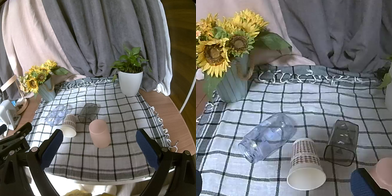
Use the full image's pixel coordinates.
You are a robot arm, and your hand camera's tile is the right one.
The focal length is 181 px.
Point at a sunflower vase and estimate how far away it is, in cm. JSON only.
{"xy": [230, 83], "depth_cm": 50.5}
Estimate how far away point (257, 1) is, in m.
0.469
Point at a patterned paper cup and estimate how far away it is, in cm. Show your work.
Pixel: (306, 164)
Endpoints: (288, 170), (319, 159)
Size in pixels = √((319 - 288)² + (170 - 159)²) = 33 px
Actual size ≈ 6.1 cm
Distance = focal length × actual size / size in pixels = 181 × 6.1 / 33 = 33.5 cm
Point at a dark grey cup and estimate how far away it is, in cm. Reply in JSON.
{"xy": [341, 143], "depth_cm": 35.1}
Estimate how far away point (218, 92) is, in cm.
54.1
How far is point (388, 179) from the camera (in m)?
0.227
